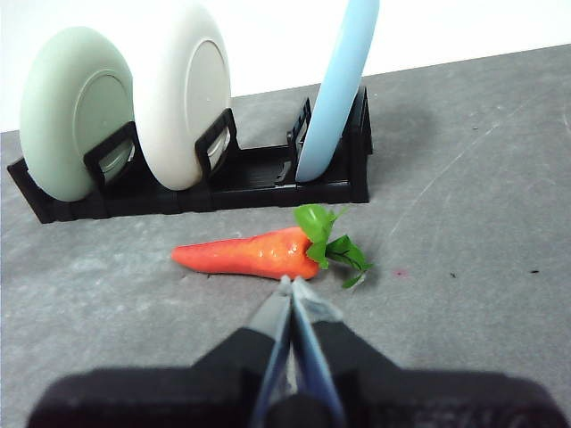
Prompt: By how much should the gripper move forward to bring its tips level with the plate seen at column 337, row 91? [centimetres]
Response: Approximately 20.5 centimetres.

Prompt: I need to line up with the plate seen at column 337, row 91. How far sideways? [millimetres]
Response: 35 millimetres right.

